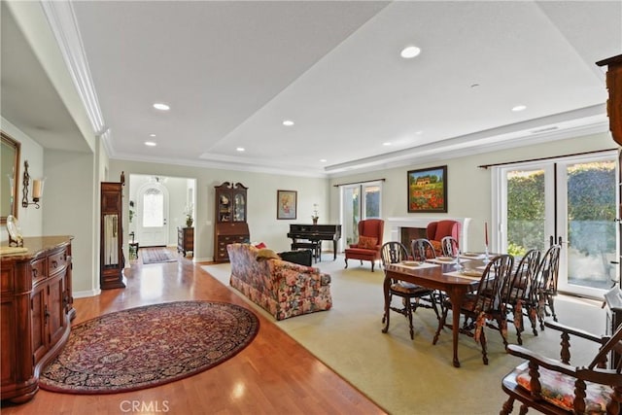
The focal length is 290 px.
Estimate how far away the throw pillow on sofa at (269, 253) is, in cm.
390.3
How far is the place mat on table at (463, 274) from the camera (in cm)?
291.6
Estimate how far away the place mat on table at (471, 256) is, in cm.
423.4
